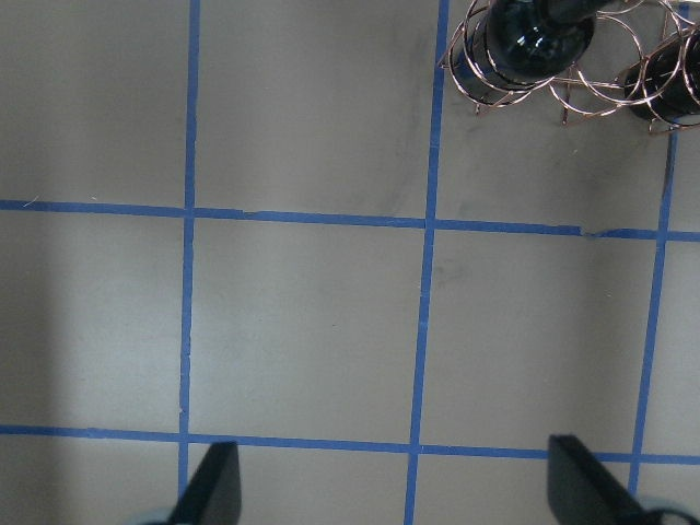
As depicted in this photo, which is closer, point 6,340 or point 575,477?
point 575,477

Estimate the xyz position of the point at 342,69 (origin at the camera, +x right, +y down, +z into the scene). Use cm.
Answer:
(-1.3, -18.7, 49.8)

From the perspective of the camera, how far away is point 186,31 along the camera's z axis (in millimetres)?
494

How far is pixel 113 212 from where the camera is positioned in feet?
1.681

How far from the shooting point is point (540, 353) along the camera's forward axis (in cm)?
52.7

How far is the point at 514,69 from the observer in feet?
1.145

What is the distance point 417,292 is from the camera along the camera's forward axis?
521 millimetres

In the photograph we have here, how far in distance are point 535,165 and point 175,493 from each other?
0.512 m

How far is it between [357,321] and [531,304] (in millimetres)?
180

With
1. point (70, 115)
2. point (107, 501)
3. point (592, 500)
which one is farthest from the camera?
point (107, 501)

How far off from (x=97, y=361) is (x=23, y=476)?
0.156 metres

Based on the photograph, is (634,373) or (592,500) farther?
(634,373)

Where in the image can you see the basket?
(569, 92)

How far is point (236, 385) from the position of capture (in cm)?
53.1

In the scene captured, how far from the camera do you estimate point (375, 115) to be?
503 mm

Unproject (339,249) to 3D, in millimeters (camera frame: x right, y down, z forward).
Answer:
(-17, -10, 516)

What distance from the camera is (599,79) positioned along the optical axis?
1.636ft

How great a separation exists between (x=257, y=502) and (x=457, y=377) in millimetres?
254
